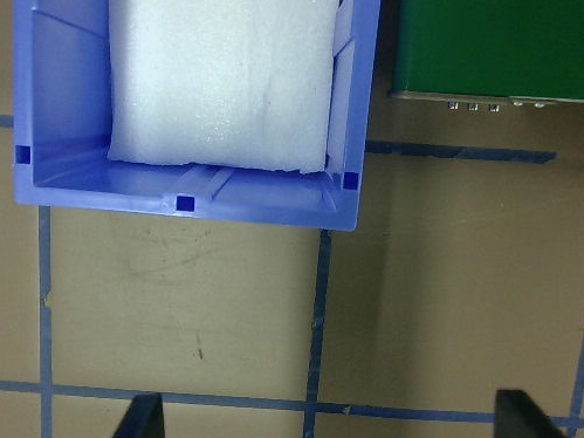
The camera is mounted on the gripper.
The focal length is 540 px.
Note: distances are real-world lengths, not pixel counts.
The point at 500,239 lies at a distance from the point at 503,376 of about 127 mm.
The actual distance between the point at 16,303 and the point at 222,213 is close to 263 mm.
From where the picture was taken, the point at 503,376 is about 489 mm away.
